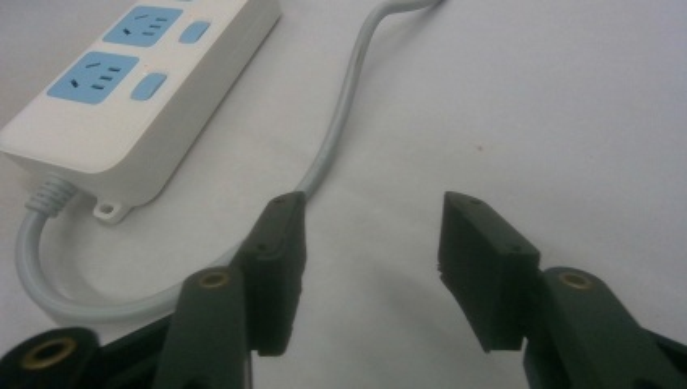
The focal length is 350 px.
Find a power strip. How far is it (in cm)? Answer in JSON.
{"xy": [104, 133], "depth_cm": 15.1}
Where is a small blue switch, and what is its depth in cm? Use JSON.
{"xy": [146, 88], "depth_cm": 16.4}
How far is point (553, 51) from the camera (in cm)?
19.9
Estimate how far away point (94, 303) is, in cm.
14.3
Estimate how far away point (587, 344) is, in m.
0.051
